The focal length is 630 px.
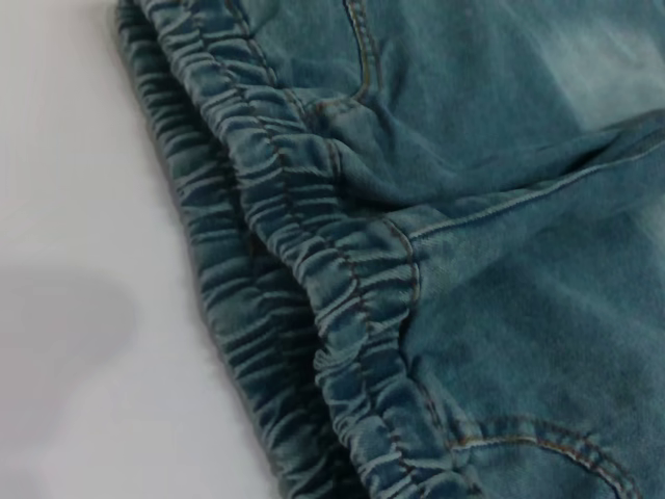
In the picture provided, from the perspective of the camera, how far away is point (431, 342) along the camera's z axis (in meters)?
0.244

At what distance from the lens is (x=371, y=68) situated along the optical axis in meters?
0.295

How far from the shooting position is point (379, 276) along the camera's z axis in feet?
0.703

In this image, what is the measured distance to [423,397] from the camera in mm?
219

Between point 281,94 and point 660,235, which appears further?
point 660,235

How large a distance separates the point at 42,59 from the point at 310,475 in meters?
0.166

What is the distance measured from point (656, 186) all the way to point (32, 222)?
0.281m

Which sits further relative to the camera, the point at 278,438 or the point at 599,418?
the point at 599,418

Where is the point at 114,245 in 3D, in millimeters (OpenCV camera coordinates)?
(-67, -2, 204)

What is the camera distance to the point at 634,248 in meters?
0.339

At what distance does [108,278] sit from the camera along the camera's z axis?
0.651 feet

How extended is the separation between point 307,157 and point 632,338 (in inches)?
7.44

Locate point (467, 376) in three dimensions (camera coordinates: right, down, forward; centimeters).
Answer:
(5.5, 4.8, 24.6)

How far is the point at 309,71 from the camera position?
269 millimetres

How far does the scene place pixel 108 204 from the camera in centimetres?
20.9

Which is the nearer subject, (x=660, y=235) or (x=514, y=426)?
(x=514, y=426)

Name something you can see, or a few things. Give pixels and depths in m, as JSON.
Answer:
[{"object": "puckered waist", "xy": [313, 282], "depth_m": 0.204}]

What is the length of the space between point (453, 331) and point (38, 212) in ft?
0.516
